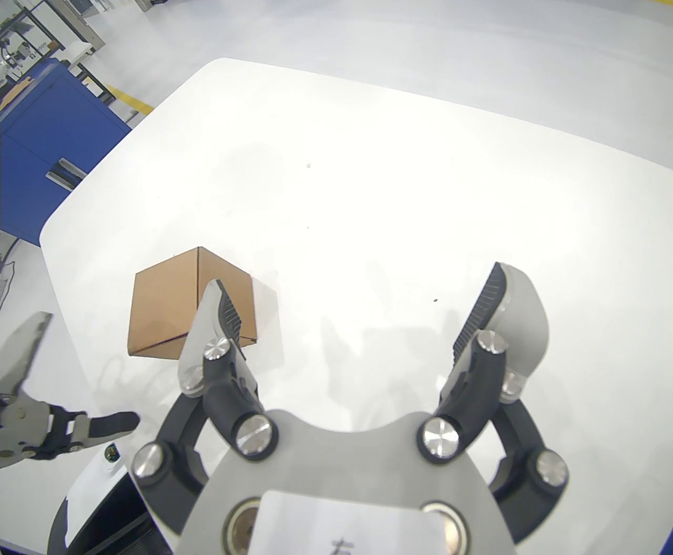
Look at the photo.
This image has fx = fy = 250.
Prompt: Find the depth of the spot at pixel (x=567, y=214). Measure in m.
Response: Roughly 0.243m.

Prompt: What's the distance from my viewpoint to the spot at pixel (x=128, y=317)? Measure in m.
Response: That's 0.323m.

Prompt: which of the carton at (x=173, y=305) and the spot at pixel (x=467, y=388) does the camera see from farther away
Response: That would be the carton at (x=173, y=305).

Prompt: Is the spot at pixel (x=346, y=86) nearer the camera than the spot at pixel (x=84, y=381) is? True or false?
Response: False

